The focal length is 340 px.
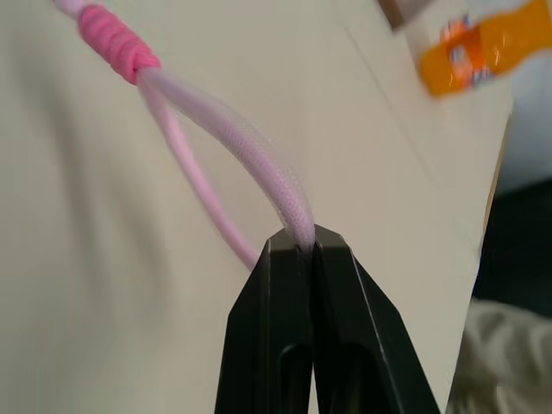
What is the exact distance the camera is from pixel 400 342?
0.203 feet

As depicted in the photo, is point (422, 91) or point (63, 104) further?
point (422, 91)

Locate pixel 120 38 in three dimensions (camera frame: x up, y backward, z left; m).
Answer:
(0.050, -0.101, 0.045)

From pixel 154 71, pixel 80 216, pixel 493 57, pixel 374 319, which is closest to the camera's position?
pixel 374 319

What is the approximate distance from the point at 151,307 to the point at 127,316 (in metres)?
0.011

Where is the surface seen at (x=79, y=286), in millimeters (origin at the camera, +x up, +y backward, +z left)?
(-34, -142, 81)

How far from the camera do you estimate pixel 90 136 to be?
0.155 metres

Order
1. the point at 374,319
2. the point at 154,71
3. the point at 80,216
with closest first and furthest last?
the point at 374,319
the point at 154,71
the point at 80,216

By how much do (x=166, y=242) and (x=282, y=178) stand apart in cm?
10.7

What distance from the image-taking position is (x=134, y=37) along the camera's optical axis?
0.339ft

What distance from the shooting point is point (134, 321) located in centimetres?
15.2

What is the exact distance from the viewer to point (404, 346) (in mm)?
62

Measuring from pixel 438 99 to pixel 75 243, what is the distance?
43.9 cm

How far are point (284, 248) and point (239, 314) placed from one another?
0.018 meters

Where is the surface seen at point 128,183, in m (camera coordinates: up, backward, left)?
(0.011, -0.161, 0.068)

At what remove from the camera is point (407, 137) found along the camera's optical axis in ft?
1.182

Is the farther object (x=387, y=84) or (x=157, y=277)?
(x=387, y=84)

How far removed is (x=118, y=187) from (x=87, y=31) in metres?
0.072

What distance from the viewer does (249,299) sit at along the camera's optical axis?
6.9cm

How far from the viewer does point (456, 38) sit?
0.350m

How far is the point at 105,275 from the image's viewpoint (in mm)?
149

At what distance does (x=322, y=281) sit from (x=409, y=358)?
2.1 cm
